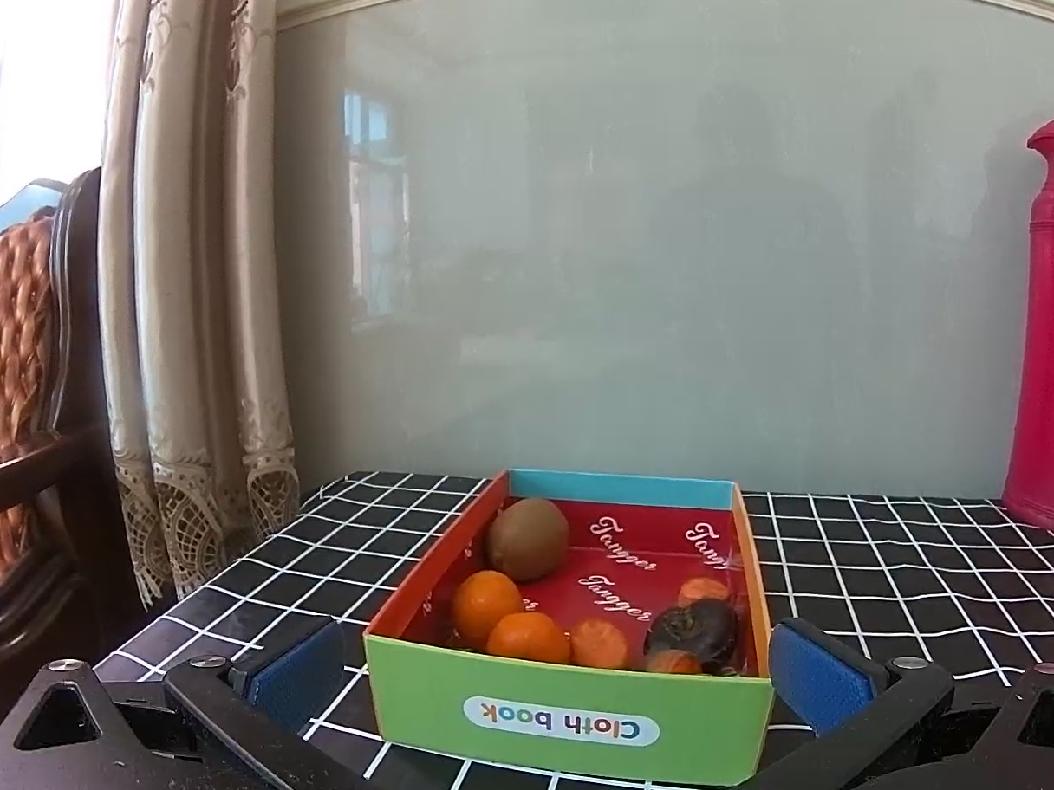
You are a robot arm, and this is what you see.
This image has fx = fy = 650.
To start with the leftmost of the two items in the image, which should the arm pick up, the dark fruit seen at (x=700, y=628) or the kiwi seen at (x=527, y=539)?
the kiwi

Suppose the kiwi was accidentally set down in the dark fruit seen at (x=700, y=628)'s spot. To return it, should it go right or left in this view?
left

